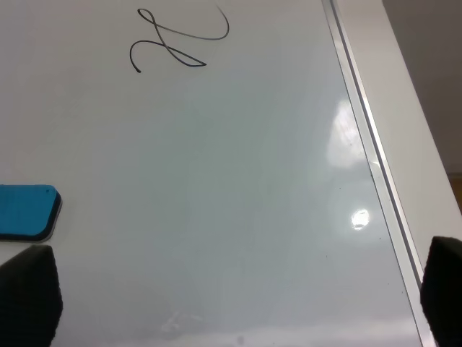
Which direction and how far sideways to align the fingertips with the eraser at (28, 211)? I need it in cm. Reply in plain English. Best guess: 18.5 cm left.
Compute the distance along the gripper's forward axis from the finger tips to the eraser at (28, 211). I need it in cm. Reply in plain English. Around 27.7 cm to go.
